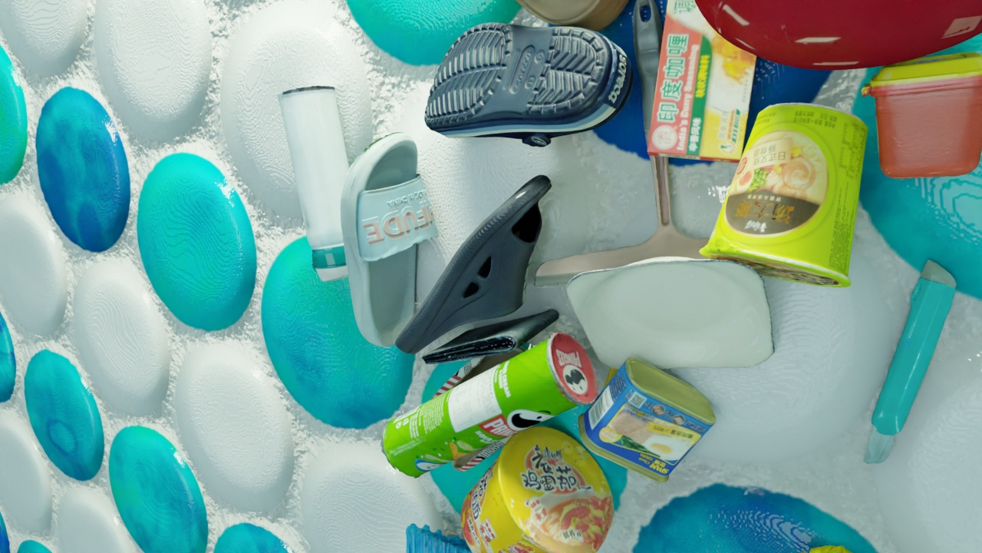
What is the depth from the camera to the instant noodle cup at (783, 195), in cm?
54.7
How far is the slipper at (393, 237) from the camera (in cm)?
77.8
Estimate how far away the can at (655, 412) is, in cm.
66.8
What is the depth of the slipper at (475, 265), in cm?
73.1
